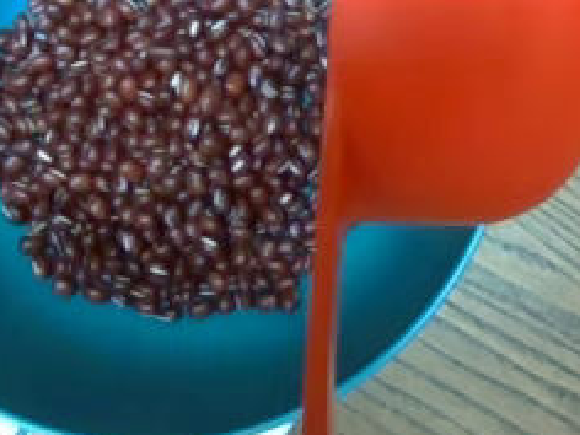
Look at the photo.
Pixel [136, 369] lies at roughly 21.6 centimetres from the camera.
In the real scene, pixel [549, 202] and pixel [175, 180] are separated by 13.4 centimetres, point to point.
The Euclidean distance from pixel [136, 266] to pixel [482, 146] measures 15.9 centimetres.
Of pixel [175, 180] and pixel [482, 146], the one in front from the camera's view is pixel [482, 146].
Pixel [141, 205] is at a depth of 23.3 centimetres.
